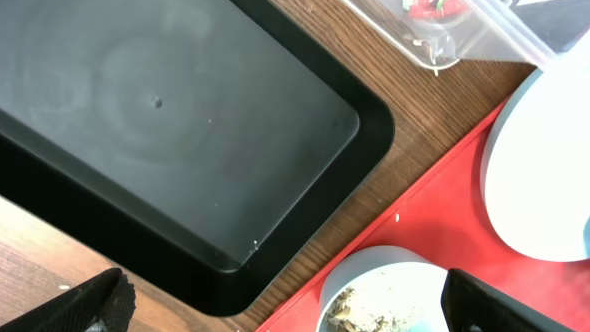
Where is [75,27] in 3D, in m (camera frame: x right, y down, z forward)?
(-0.139, -0.088, 0.202)

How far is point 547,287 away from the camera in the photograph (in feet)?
0.96

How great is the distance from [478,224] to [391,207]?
0.08m

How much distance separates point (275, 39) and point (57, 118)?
0.16m

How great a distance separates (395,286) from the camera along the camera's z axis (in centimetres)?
26.0

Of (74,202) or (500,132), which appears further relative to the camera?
(500,132)

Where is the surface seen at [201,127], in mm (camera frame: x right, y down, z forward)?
(-66, -27, 226)

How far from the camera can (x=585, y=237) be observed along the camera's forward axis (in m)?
0.28

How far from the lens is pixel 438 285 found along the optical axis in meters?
0.27

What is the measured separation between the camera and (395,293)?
0.859 feet

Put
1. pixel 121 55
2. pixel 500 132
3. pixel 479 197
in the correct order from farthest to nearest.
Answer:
pixel 479 197
pixel 500 132
pixel 121 55

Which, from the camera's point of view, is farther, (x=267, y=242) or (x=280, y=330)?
(x=280, y=330)

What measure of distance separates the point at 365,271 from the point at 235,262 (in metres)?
0.10

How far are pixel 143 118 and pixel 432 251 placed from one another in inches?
9.75

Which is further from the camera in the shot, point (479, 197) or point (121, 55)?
point (479, 197)

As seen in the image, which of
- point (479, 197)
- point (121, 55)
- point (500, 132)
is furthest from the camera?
point (479, 197)

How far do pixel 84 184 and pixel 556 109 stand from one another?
0.35 meters

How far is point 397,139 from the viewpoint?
0.24 metres

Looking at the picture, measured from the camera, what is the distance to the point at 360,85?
19.3 centimetres

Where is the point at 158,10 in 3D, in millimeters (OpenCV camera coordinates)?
(-87, -99, 205)

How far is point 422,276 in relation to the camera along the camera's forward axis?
0.26m

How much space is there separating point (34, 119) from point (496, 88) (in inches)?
12.91

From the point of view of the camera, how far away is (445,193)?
258 millimetres
